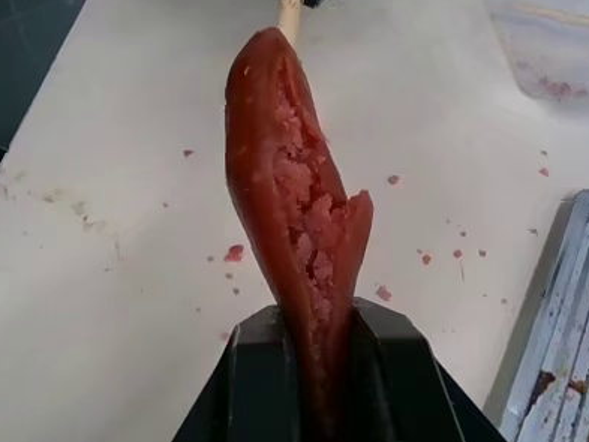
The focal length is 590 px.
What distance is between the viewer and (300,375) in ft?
0.263

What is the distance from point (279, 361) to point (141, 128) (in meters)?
0.181

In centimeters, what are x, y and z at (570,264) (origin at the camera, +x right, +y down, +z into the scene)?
(10.9, 1.7, 23.2)

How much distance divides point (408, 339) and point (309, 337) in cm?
1.4

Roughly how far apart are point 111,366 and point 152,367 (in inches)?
0.48

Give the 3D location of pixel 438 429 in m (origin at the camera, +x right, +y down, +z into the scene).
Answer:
(0.016, 0.023, 0.062)

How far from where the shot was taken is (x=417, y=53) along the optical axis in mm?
297

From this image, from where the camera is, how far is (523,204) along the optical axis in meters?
0.253

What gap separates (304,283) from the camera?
0.084m

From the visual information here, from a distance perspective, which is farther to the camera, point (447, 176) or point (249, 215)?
point (447, 176)

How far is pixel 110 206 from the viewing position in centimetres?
21.1

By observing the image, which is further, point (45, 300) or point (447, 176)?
point (447, 176)

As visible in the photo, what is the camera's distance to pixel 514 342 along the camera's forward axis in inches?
8.25

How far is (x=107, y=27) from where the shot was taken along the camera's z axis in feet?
0.859

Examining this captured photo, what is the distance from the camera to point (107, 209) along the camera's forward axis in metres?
0.210

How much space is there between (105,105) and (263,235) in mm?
172

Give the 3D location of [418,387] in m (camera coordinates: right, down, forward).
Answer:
(0.014, 0.019, 0.067)

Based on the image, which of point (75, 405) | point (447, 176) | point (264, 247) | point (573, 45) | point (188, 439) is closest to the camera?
point (188, 439)

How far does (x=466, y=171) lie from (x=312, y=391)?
7.76 inches

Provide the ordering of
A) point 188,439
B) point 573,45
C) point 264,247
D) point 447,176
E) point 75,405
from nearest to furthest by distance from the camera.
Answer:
point 188,439 → point 264,247 → point 75,405 → point 447,176 → point 573,45

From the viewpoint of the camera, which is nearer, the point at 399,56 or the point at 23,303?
the point at 23,303

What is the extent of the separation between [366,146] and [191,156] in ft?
0.244

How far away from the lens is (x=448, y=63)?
29.8 cm
